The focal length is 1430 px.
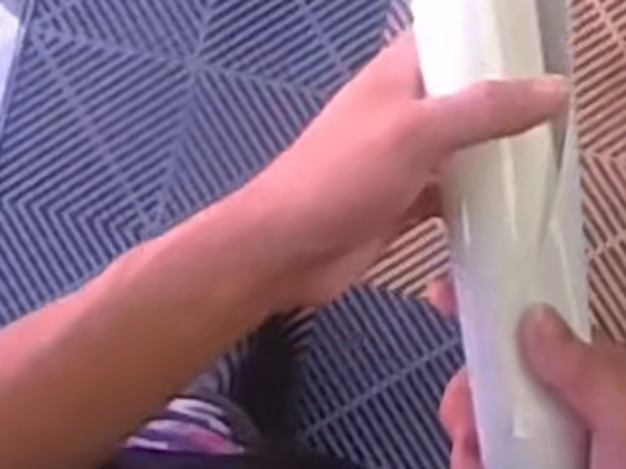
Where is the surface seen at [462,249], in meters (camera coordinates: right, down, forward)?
(0.059, 0.006, 0.564)

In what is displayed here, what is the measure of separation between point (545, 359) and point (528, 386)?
0.013 meters

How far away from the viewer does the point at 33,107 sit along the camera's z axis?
1.608 meters

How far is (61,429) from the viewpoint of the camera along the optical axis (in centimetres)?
52.3

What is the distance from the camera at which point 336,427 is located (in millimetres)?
1560

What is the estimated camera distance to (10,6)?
1.606 metres

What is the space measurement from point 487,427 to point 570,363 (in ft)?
0.142

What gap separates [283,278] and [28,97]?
1.134 metres

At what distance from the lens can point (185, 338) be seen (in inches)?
20.78

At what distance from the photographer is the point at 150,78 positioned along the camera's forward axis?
160.1cm

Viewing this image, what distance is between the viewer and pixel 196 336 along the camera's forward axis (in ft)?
1.742

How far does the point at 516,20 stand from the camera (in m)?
0.560

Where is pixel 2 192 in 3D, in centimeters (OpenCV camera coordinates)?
(-34.3, -4.6, 161.0)

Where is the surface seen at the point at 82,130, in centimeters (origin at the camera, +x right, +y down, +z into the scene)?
(-25.4, -11.5, 160.0)

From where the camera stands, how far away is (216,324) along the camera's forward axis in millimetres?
532

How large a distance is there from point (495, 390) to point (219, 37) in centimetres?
107.7
